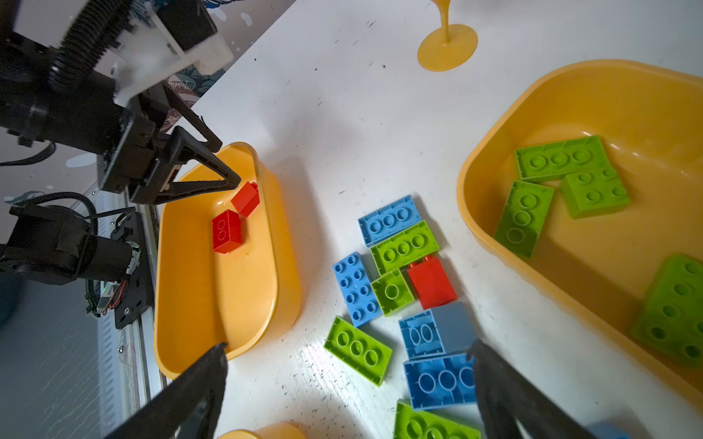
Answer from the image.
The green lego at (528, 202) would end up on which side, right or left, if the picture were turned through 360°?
right
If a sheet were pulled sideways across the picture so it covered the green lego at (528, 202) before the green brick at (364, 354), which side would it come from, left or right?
right
